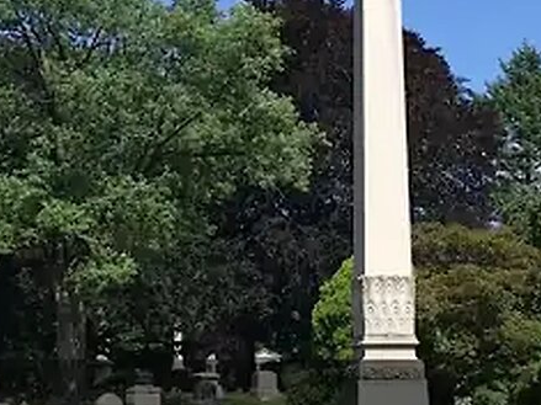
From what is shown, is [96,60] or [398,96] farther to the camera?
[96,60]

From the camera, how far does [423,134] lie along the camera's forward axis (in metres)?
52.6

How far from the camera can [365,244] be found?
798 inches

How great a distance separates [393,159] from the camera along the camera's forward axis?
20473 mm

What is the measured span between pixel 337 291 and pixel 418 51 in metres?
18.5

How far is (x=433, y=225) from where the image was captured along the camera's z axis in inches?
1168

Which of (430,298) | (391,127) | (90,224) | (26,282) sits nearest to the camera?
(391,127)

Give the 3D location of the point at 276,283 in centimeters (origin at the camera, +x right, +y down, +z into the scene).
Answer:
(23, 286, 4984)

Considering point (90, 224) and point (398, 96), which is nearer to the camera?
point (398, 96)

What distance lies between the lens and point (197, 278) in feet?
156

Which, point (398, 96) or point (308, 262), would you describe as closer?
point (398, 96)

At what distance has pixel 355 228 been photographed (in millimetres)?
20669

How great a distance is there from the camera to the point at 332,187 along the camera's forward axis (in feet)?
167

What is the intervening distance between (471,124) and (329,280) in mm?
13447

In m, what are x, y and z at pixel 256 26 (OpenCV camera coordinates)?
(-0.41, -5.57, 44.80)

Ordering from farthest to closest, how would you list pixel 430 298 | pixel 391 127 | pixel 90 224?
1. pixel 90 224
2. pixel 430 298
3. pixel 391 127

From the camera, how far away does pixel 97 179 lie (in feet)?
137

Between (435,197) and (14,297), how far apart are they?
1560 centimetres

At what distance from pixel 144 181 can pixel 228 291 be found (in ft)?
21.1

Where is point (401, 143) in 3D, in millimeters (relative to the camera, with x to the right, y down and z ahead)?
(1920, -872, 20649)

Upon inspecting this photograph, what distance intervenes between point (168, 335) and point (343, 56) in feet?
40.4

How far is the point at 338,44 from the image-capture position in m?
53.0

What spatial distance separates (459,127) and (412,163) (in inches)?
121
